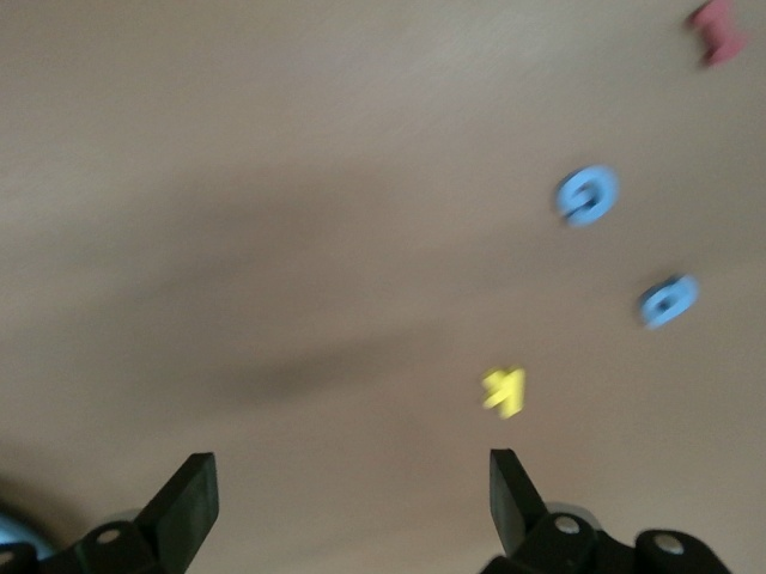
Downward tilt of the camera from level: 71 deg
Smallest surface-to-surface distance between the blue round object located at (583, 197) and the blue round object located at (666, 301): 6.5 cm
